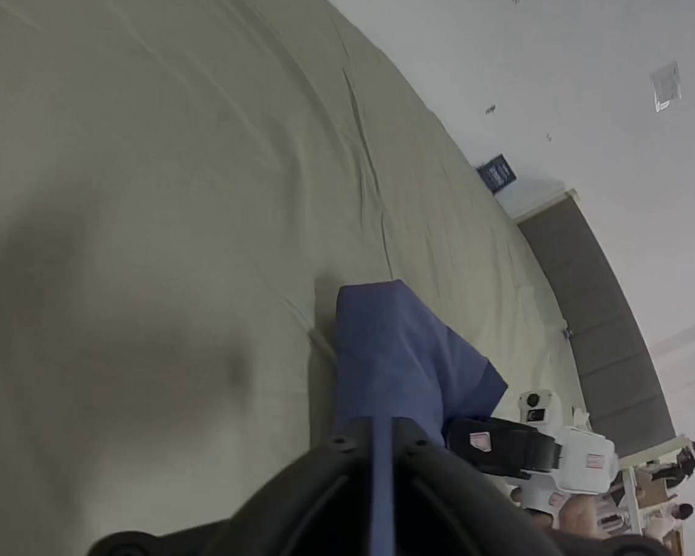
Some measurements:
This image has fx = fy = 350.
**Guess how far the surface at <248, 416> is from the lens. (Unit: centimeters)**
15.1

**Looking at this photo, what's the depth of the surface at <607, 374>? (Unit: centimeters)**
95.4

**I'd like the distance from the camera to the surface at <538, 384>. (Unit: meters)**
0.609

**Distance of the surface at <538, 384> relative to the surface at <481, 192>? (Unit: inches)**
24.1

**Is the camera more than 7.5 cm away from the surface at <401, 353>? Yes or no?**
yes

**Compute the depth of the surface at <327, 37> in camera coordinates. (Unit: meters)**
0.506

